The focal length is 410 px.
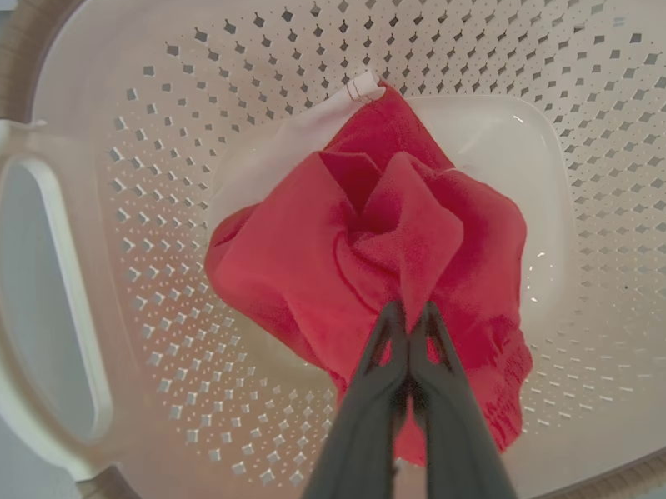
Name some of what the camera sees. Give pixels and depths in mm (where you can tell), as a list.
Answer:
- red garment [376,237]
- basket [626,162]: 178 mm

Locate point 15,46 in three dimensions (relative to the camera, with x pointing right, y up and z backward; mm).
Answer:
(-103, 66, -145)

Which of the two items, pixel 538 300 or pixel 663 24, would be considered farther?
pixel 538 300

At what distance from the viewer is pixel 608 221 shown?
0.195 meters

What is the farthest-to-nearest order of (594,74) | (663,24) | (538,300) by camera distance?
(538,300)
(594,74)
(663,24)

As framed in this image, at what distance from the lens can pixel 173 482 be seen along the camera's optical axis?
18.3 cm

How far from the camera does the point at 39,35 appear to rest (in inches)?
5.76

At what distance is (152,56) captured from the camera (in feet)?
0.570

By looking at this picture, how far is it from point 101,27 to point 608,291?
0.827ft

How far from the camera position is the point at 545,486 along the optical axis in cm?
15.1

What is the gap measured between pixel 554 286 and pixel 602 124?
0.329ft

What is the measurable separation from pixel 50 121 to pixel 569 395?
9.92 inches

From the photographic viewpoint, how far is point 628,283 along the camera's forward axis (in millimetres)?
184

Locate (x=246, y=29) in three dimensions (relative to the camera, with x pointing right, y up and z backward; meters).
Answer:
(-0.036, 0.091, -0.175)

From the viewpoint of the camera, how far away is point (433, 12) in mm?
173

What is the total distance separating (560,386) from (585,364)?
18 millimetres

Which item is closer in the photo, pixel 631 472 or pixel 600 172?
pixel 631 472

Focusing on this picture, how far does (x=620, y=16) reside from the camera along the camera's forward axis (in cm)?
14.6
